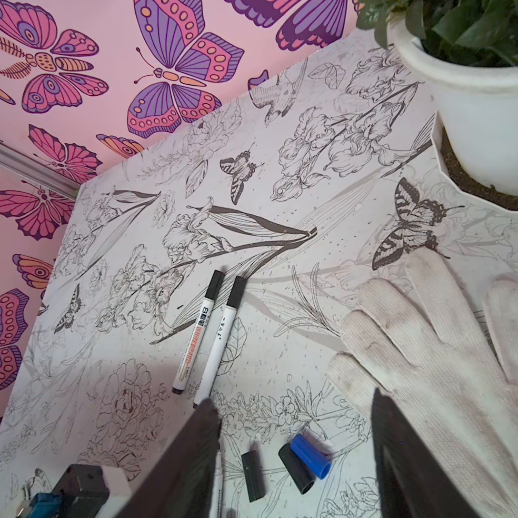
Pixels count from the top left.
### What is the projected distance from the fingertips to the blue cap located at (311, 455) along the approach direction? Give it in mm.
96mm

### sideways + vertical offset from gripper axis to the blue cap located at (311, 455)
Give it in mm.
right: 13mm and down: 177mm

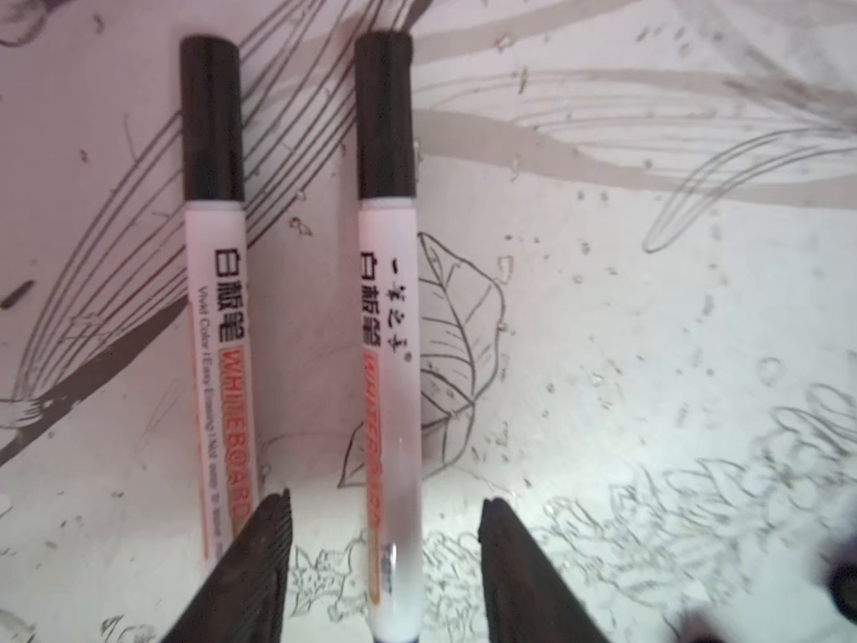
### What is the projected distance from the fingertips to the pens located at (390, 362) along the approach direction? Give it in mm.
19mm

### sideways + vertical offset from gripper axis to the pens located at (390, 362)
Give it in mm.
right: 1mm and up: 25mm

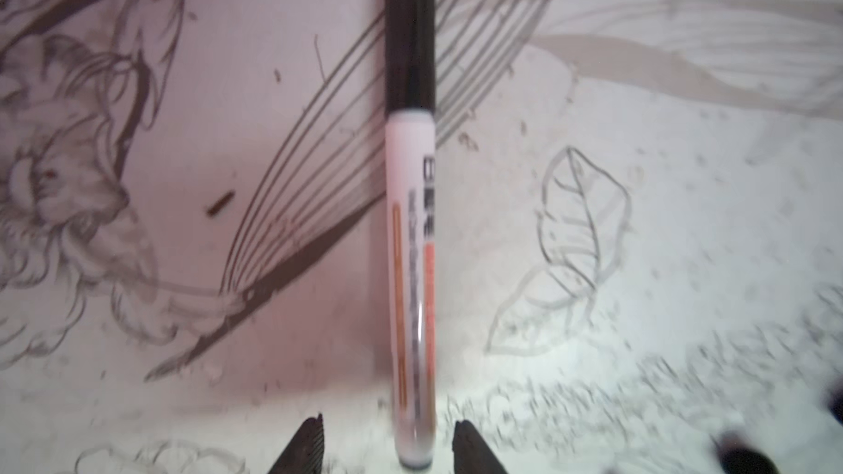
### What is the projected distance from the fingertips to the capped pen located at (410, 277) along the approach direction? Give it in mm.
18mm

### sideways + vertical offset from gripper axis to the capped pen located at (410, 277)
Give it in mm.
right: 6mm and up: 43mm

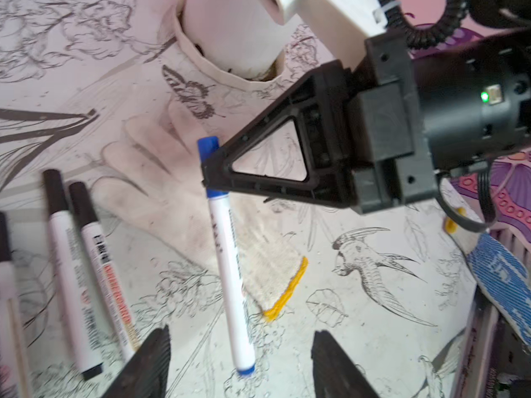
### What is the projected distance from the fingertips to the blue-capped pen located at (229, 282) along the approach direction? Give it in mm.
54mm

